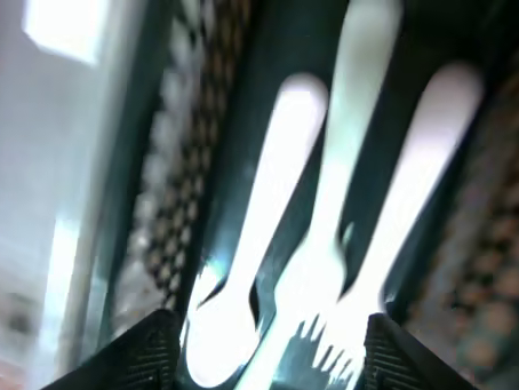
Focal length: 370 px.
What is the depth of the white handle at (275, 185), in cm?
17.0
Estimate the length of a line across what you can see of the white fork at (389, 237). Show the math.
True size ≈ 15.5 cm
Opposite edges: (330, 372), (465, 65)
Apparent size = √((465 - 330)² + (372 - 65)²) = 335 px
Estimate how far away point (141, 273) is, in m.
0.12
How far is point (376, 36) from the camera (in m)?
0.15
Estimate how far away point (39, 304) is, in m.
0.21
